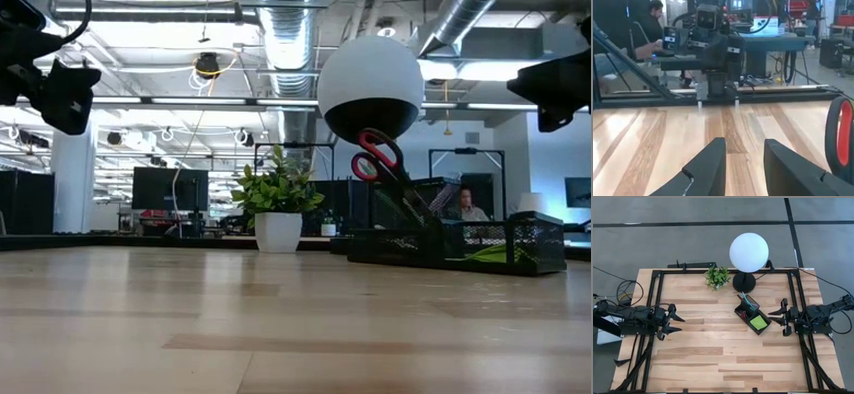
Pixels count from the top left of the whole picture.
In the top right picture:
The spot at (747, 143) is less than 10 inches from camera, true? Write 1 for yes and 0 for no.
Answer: 0
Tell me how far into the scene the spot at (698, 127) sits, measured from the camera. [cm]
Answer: about 61.2 centimetres
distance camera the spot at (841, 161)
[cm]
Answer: about 22.9 centimetres
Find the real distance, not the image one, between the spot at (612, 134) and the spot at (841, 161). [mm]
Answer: about 504 millimetres
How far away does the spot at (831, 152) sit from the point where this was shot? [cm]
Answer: about 22.4 centimetres
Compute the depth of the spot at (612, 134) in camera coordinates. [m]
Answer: about 0.585 metres
